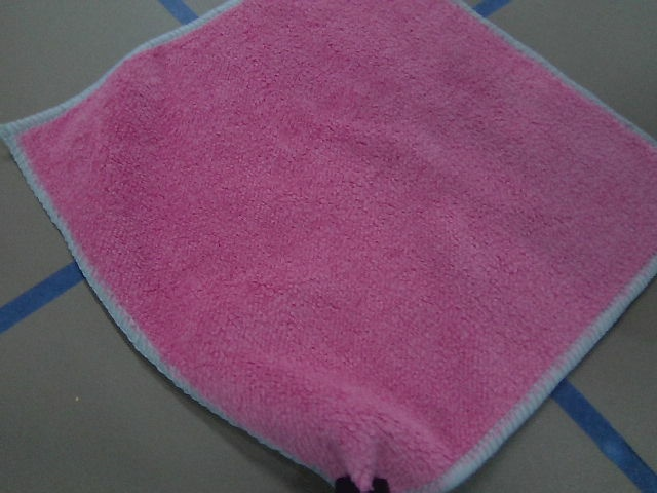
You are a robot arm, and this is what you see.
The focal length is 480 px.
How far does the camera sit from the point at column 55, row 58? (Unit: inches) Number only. 9.8
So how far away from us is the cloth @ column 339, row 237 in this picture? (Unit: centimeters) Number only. 20.3
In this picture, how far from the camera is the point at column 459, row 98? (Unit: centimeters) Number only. 23.6
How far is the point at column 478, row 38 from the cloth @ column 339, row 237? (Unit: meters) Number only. 0.141
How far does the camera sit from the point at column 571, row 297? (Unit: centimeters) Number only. 19.5
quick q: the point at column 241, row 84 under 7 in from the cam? nope
